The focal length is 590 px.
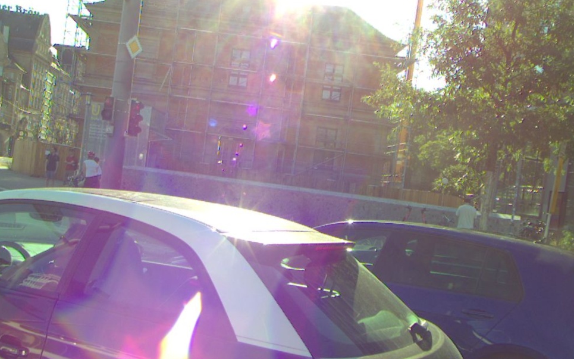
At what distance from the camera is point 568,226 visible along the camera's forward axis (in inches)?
1257

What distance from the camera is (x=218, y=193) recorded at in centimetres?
2071

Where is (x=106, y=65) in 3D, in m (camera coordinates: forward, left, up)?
(37.28, 11.78, 7.17)

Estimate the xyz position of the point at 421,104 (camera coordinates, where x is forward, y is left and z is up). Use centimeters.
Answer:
(997, -217, 118)

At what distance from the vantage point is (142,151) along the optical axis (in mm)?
28552

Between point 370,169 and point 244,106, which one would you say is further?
point 370,169

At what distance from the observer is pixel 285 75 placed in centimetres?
3643

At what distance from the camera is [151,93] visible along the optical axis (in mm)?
36440

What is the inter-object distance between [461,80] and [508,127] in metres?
1.18

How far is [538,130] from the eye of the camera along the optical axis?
9.02m

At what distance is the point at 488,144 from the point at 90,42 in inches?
1283

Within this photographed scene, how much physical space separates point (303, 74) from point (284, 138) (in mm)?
4168

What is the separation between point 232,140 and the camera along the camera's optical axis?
37.5 m

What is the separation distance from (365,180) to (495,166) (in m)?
28.9

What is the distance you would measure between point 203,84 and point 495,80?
29180 mm

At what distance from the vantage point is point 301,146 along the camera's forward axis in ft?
123

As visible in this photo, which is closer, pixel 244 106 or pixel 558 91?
pixel 558 91

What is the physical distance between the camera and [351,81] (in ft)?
127

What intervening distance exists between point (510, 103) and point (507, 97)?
0.72ft

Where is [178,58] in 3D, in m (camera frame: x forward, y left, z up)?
(37.72, 7.14, 7.60)

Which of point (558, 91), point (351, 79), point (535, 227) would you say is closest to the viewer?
point (558, 91)

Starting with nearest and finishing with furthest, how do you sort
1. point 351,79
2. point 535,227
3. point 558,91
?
1. point 558,91
2. point 535,227
3. point 351,79

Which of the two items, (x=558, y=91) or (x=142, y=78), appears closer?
(x=558, y=91)
